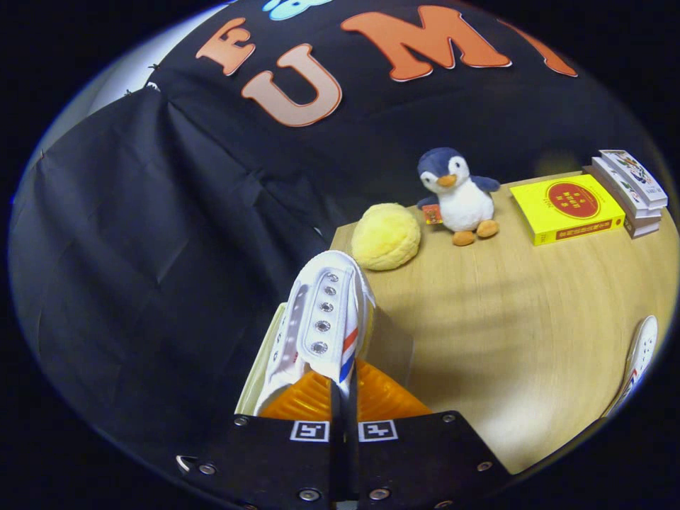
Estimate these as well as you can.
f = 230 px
which of the point at <213, 203> and the white shoe @ <324, 321> does the camera see from farther away
Answer in a sentence.
In this photo, of the point at <213, 203> and the white shoe @ <324, 321>, the more distant one is the point at <213, 203>.
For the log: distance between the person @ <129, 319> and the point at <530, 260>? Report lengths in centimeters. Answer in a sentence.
This image doesn't seem to have a person in it.
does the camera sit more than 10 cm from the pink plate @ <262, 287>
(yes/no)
This photo doesn't show any pink plate.
Find the real distance, not the image one, between the point at <445, 103> and the point at <235, 385>. Report lengths in centimeters. Answer in a sentence.
The point at <445, 103> and the point at <235, 385> are 124.7 cm apart.
